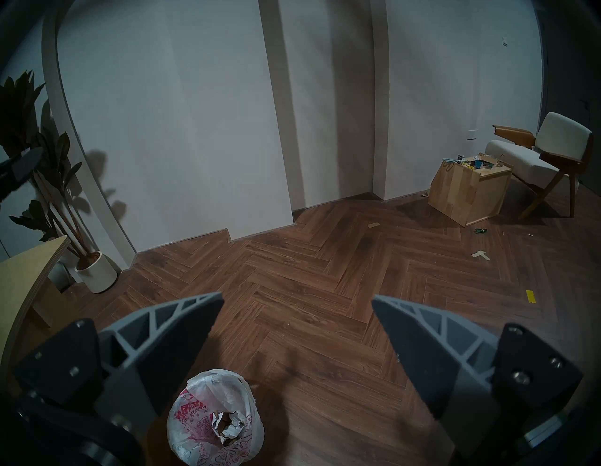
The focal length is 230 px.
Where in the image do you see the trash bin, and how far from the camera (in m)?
(216, 429), 0.636 m

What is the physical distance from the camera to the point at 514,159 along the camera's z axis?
1.423 meters

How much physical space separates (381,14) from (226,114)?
1.193 metres

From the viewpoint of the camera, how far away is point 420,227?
1515 mm

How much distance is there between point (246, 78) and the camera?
3.917 ft

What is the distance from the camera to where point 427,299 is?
104.8 cm

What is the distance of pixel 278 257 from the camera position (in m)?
1.464

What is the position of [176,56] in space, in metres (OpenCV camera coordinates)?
(-0.638, -0.929, 1.032)

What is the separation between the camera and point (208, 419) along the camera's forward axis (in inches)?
25.65

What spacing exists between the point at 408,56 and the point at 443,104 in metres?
0.504

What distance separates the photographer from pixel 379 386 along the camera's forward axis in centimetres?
77.8

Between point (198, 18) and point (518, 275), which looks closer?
point (198, 18)

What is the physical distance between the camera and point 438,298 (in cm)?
104.4

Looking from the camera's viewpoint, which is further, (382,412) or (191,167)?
(191,167)

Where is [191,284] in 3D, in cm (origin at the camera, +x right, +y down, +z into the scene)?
(-64.3, 31.3, 135.2)

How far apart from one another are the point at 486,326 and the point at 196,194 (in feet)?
6.165

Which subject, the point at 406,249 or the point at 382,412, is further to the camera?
the point at 406,249

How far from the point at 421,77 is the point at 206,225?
1.942 meters
